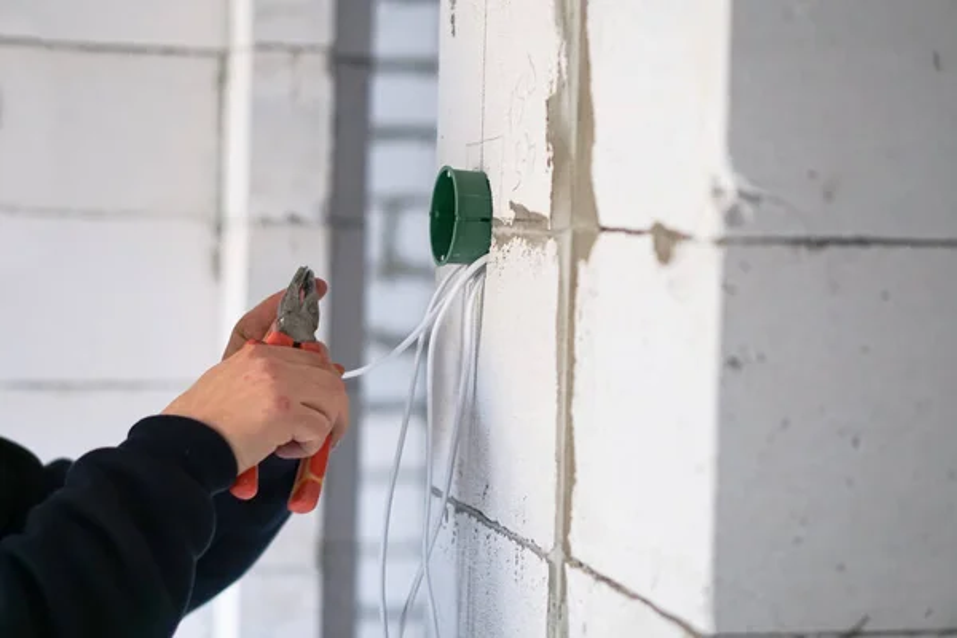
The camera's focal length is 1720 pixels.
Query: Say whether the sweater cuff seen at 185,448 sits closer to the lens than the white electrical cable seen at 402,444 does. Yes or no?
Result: Yes
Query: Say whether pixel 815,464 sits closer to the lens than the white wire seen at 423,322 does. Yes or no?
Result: Yes
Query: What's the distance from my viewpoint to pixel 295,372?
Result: About 1.24 metres
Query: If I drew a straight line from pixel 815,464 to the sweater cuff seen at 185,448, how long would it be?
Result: About 0.42 metres
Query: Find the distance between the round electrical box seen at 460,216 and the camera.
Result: About 1.27 metres
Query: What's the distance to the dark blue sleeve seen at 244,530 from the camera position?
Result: About 1.38 metres
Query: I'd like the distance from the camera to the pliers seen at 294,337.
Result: About 1.29 metres
